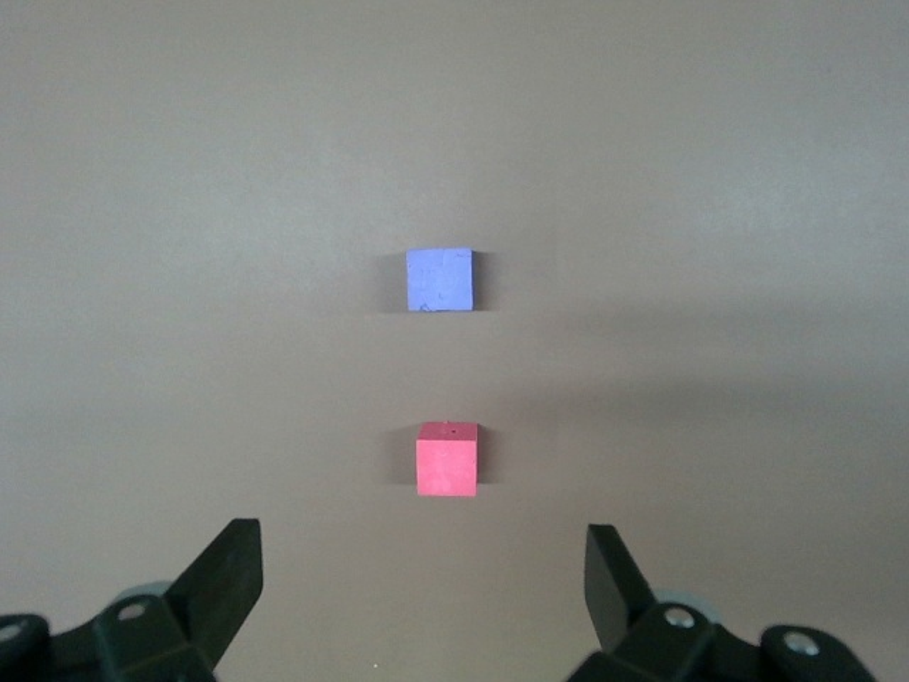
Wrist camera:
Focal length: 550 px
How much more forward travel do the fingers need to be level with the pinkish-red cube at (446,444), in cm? Roughly 38.2 centimeters
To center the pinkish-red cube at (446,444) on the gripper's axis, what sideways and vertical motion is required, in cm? 0.3 centimeters to the left, then 6.8 centimeters down
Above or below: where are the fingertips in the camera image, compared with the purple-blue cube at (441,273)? Below
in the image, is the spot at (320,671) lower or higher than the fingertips Lower
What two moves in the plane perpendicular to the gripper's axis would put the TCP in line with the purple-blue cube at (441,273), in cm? 0.7 centimeters to the left, then 10.0 centimeters up
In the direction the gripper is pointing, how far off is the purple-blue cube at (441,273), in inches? Roughly 14.6 inches
